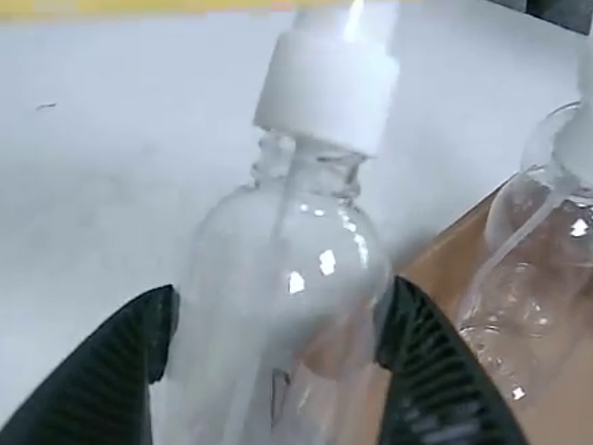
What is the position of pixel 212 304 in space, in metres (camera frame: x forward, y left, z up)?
(0.122, 0.017, -0.016)

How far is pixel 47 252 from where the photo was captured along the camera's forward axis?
0.935ft

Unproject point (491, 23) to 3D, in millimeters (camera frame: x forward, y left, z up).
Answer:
(480, -153, 157)

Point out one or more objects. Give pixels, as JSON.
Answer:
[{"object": "clear bottle", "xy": [283, 274]}]

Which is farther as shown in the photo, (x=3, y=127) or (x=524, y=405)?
(x=3, y=127)

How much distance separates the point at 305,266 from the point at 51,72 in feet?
1.109

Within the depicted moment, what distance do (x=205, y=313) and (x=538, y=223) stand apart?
0.395 feet

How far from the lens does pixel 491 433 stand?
0.092 m

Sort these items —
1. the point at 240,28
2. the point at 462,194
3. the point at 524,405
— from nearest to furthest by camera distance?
1. the point at 524,405
2. the point at 462,194
3. the point at 240,28

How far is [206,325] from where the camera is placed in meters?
0.124

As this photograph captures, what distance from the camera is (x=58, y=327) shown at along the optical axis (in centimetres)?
25.6

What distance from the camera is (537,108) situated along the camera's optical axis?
1.302ft

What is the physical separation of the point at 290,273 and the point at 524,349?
0.174 meters

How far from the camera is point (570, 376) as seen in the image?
0.254 m

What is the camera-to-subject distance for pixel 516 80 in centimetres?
42.1

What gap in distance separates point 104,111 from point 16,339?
0.165m

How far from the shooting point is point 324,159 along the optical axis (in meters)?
0.111

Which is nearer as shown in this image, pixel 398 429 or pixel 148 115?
pixel 398 429
